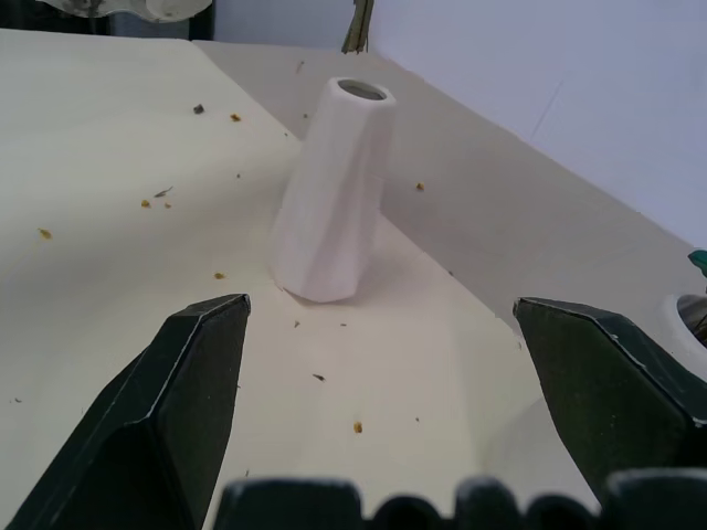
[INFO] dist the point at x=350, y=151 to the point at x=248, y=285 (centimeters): 13
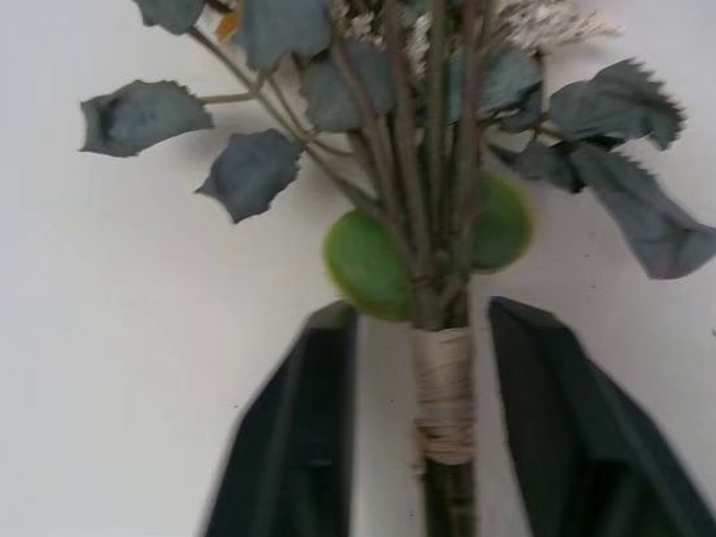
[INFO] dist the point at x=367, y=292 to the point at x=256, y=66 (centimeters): 5
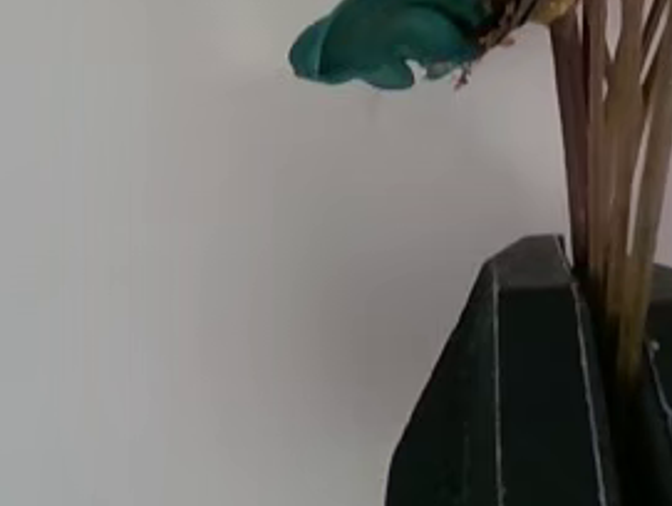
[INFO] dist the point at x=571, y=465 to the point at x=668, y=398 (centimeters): 1
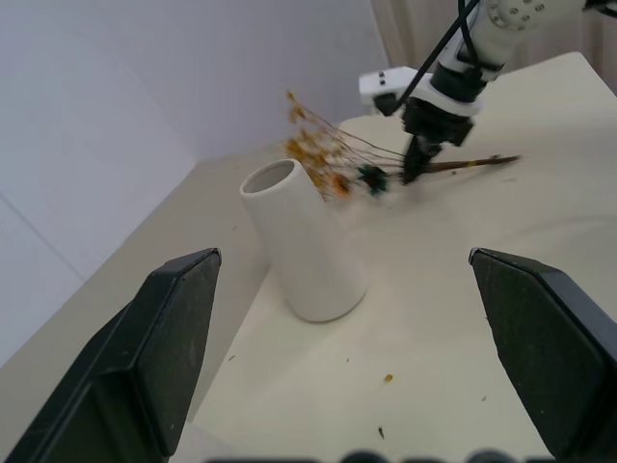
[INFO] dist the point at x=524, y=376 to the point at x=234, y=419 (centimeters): 29
